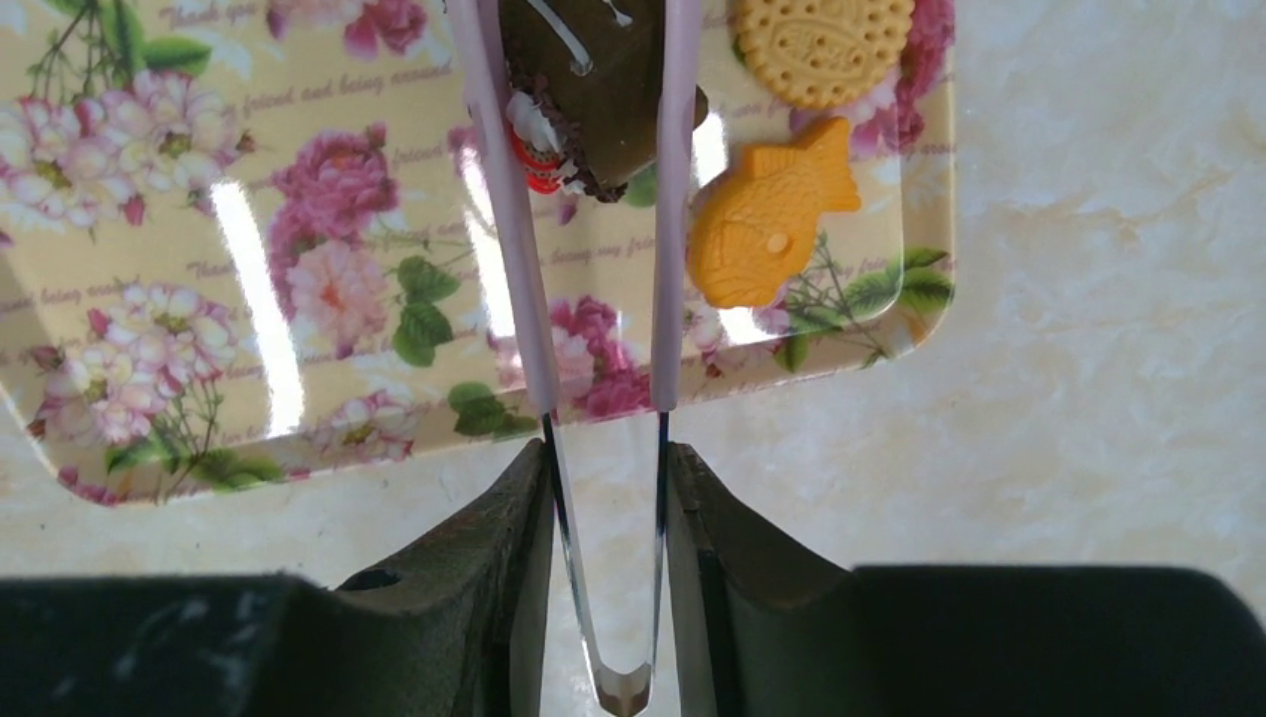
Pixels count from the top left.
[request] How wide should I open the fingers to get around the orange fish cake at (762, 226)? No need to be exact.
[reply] About 3 cm.
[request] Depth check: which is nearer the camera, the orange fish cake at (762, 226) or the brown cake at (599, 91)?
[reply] The brown cake.
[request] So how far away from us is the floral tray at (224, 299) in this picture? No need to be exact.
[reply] About 20 cm.
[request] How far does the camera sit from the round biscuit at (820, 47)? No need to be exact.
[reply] About 18 cm.
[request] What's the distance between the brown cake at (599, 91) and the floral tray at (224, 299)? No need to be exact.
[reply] About 15 cm.
